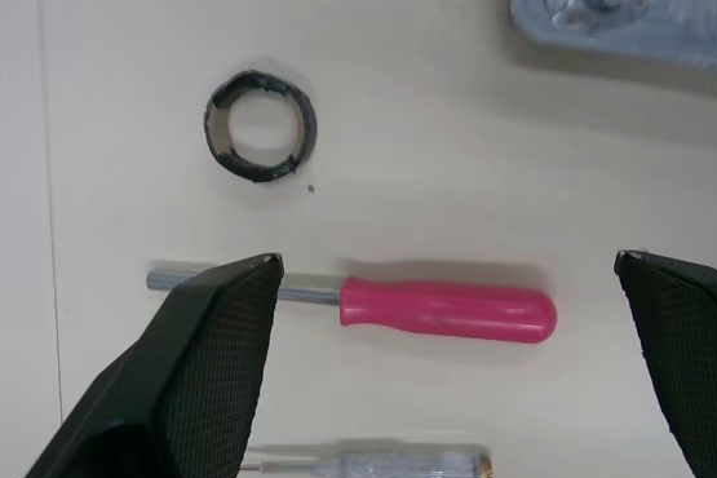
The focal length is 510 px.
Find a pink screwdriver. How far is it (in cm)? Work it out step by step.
Position in the image: (437, 309)
Edge pixels: (415, 333), (419, 281)
Size in pixels = √((419 − 415)² + (333 − 281)²) = 52 px
Actual size ≈ 2.3 cm
Depth = focal length × actual size ÷ size in pixels = 510 × 2.3 ÷ 52 = 22.6 cm
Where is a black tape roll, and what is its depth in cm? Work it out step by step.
Position in the image: (251, 80)
Edge pixels: (210, 102), (310, 152)
Size in pixels = √((310 − 210)² + (152 − 102)²) = 112 px
Actual size ≈ 5.0 cm
Depth = focal length × actual size ÷ size in pixels = 510 × 5.0 ÷ 112 = 22.8 cm
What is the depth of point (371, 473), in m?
0.259
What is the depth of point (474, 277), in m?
0.227
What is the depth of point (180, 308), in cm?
7.1
